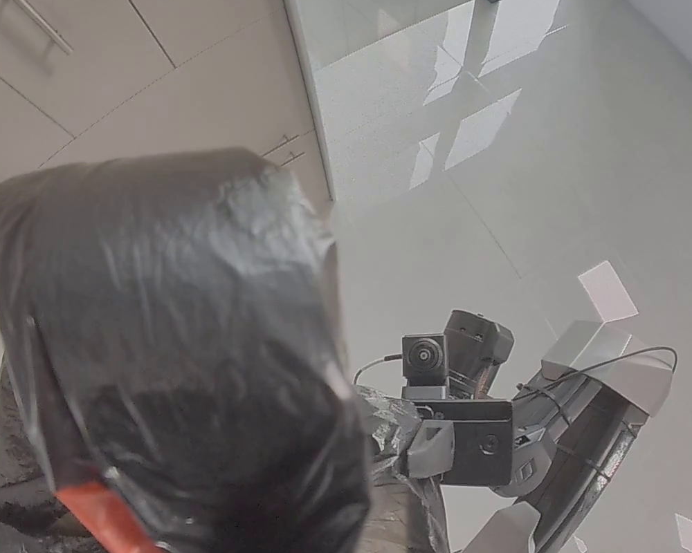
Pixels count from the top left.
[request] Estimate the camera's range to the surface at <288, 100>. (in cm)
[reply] around 74.0 cm
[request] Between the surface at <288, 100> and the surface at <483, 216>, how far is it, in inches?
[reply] around 31.9 in
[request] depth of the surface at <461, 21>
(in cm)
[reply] around 148.7 cm
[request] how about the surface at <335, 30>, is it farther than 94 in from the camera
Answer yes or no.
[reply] no
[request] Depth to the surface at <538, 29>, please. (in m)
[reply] around 1.467 m
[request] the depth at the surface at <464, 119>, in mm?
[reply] around 1351 mm
